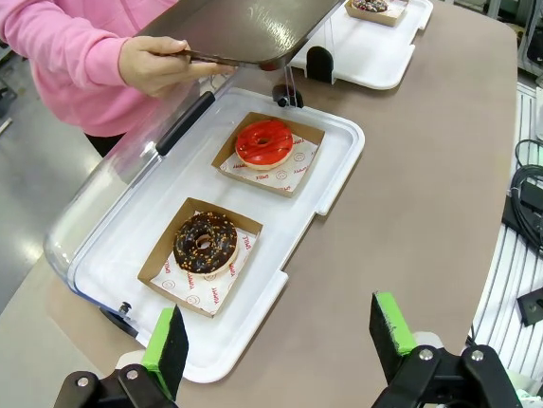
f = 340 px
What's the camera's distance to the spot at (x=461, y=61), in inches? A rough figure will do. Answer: 26 in
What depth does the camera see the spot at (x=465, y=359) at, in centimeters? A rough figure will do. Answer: 9 cm
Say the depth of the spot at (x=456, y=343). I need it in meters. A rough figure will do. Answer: 0.38 m
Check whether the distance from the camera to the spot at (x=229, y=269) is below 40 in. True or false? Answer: true
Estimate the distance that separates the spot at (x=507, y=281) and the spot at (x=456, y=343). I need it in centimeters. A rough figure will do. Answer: 27 cm
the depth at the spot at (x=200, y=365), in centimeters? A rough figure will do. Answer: 39 cm
